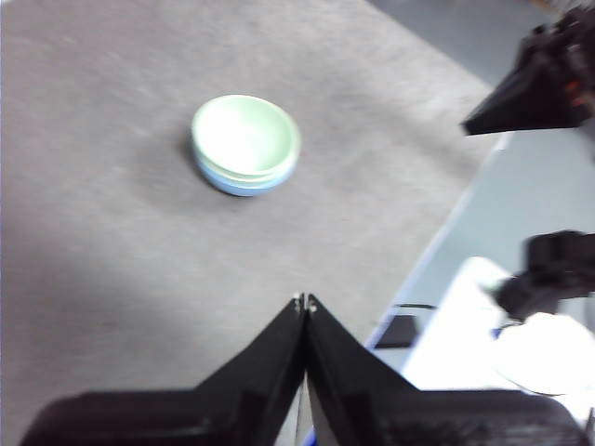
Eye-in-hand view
What distance separates the spot at (472, 280) from the camera?

about 25.1 inches

ok so the spot at (40, 69) and the spot at (361, 386), which one is further away from the camera in this shot

the spot at (40, 69)

Say the depth of the spot at (336, 126).

about 29.4 inches

Judge whether the spot at (463, 194) lies more than 14 inches away from the camera. Reply YES or NO.

YES

